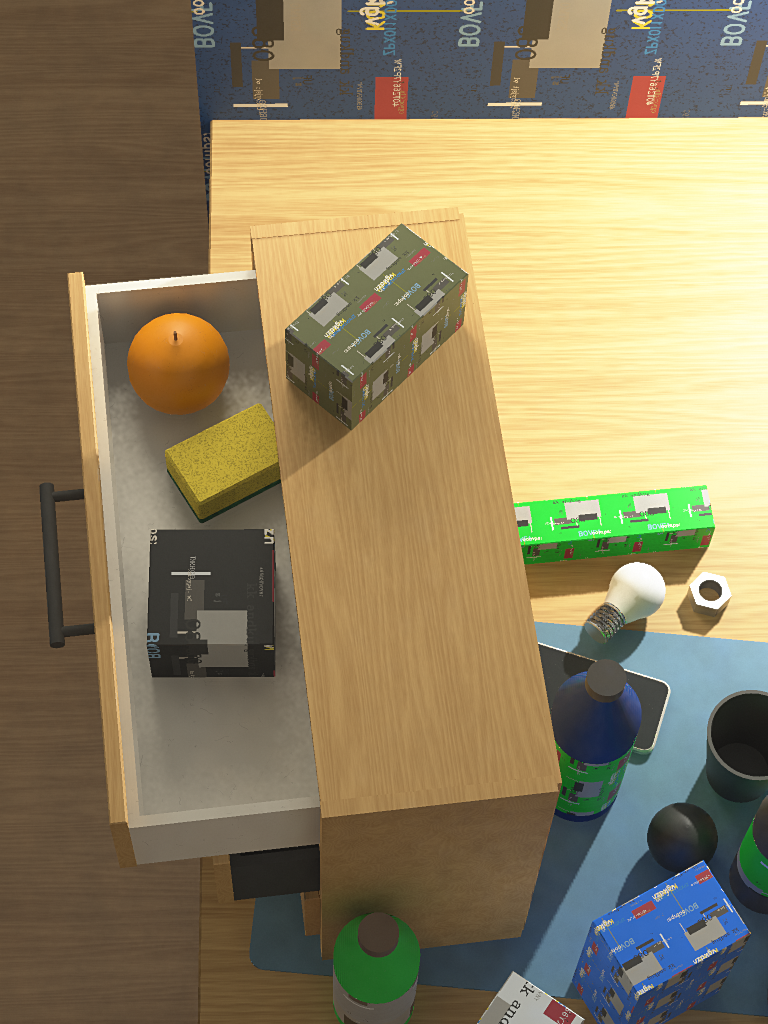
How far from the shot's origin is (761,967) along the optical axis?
1840mm

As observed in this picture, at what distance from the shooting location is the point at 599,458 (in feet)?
6.742

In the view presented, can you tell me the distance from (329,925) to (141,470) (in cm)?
38.0

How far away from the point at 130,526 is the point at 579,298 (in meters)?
0.576

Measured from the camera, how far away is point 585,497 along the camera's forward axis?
6.536 feet

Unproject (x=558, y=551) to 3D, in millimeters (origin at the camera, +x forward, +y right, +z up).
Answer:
(1988, 152, -34)

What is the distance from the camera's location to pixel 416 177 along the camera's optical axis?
2192mm

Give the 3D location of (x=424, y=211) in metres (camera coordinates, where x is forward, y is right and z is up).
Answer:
(1.764, 0.031, 0.232)

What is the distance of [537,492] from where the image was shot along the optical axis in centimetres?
203.8

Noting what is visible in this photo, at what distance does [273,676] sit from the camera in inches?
66.75

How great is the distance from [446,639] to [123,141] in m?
1.889

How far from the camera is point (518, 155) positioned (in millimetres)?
2206

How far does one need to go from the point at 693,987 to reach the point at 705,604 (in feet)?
1.192

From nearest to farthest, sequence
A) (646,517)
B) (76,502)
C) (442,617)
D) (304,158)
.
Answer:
(442,617) < (646,517) < (304,158) < (76,502)

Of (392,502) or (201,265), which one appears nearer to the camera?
(392,502)

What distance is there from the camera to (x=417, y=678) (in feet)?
5.200
